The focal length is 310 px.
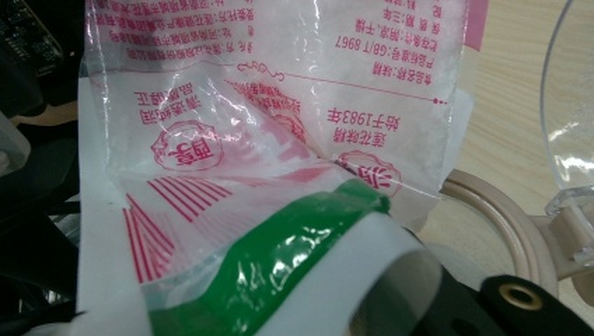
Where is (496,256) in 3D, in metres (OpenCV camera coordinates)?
(0.117, 0.052, 0.177)

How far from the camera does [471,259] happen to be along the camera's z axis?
181 mm

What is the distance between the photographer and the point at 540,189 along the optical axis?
18.9 cm

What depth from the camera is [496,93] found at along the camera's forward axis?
0.240m

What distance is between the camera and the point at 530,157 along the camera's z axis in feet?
0.663

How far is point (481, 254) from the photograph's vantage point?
0.181 metres

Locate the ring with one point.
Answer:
(491, 210)

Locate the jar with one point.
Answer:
(570, 105)

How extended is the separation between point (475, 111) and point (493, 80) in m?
0.036

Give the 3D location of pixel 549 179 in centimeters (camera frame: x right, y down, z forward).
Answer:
(15.9, 0.8, 19.0)

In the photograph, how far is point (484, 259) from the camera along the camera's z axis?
178mm

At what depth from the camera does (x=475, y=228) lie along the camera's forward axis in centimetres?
19.0

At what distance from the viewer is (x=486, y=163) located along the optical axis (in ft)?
0.693
